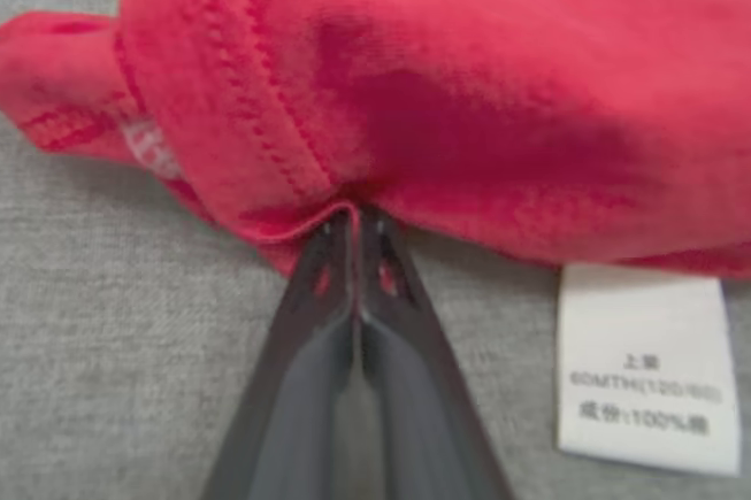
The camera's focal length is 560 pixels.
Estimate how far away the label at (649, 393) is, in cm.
9.7
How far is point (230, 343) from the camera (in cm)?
8.8
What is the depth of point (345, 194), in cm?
9.4
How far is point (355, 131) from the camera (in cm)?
8.7
